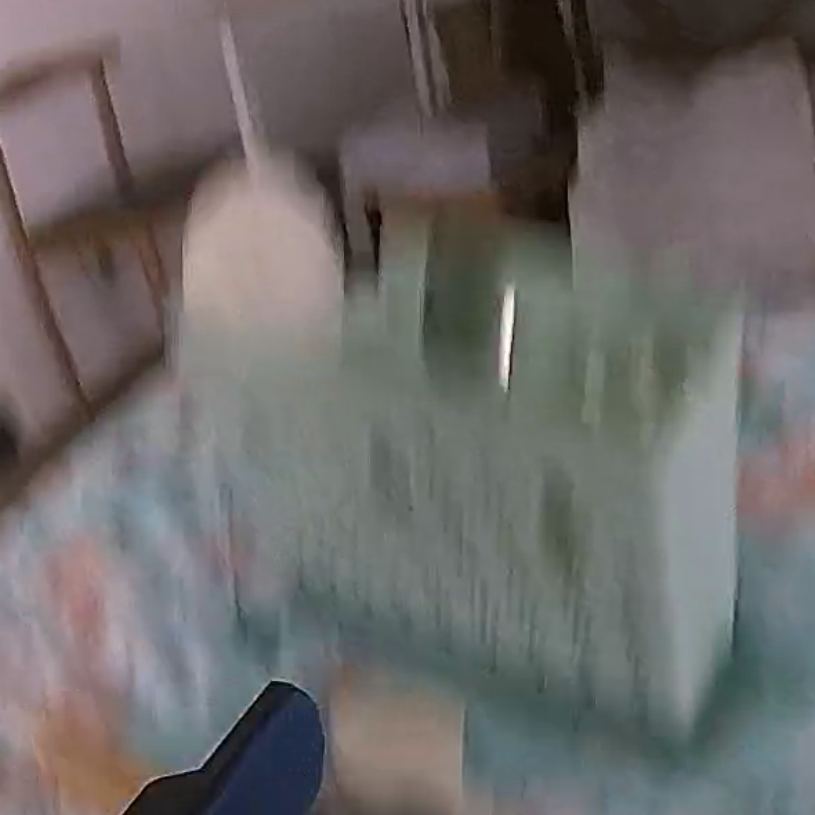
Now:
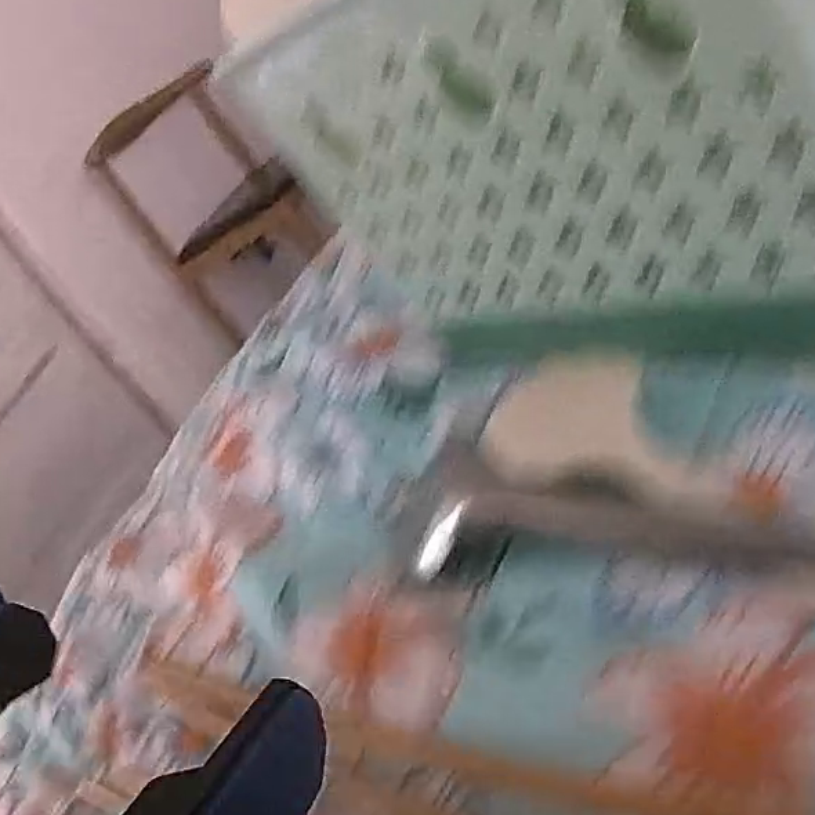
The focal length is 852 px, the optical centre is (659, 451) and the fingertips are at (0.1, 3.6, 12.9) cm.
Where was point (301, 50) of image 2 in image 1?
[259, 367]
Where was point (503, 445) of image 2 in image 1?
[350, 757]
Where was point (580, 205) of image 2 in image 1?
[457, 582]
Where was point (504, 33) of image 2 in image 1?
[439, 461]
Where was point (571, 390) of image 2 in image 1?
[411, 726]
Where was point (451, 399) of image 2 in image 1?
[292, 648]
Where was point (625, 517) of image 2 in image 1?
out of view
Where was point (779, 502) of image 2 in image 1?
out of view
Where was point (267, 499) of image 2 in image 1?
[123, 690]
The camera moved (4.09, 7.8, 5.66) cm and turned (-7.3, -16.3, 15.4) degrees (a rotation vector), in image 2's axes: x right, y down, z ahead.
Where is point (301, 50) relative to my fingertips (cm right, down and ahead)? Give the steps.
Same point in image 1: (259, 367)
Lens distortion: too large to triangulate
Depth by eye ≈ 20.0 cm
Right of the camera ≈ -9.8 cm
Down from the camera ≈ -11.0 cm
From the fingertips = (right, down, depth) − fingertips = (-9.8, -11.0, 20.0) − (0.1, 3.6, 12.9) = (-9.9, -14.6, 7.1) cm
Between the fingers? no
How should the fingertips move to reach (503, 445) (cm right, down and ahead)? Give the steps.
Same point in image 1: (350, 757)
Lens distortion: too large to triangulate
Depth by eye ≈ 21.6 cm
Right of the camera = (x − centre x) × depth / focal length = (503 − 659) × 21.6 / 852 = -4.0 cm
Down from the camera = (y − centre y) × depth / focal length = (445 − 451) × 21.6 / 852 = -0.2 cm
From the fingertips = (right, down, depth) − fingertips = (-4.0, -0.2, 21.6) − (0.1, 3.6, 12.9) = (-4.1, -3.8, 8.7) cm
Between the fingers? no
